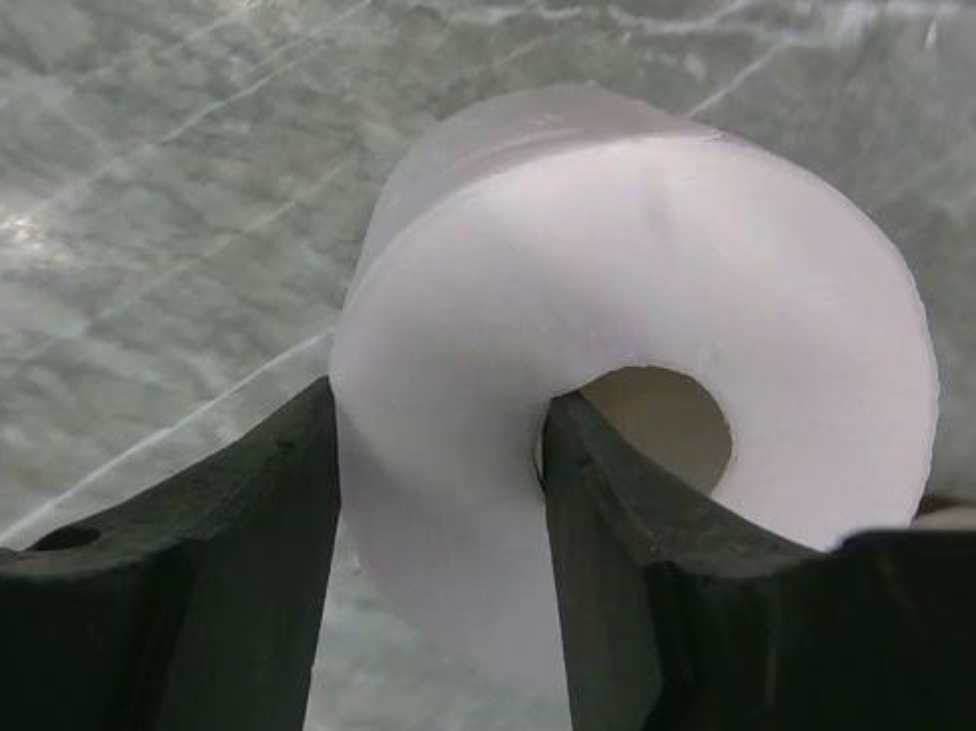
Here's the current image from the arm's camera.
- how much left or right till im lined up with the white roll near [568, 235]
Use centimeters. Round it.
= right 2
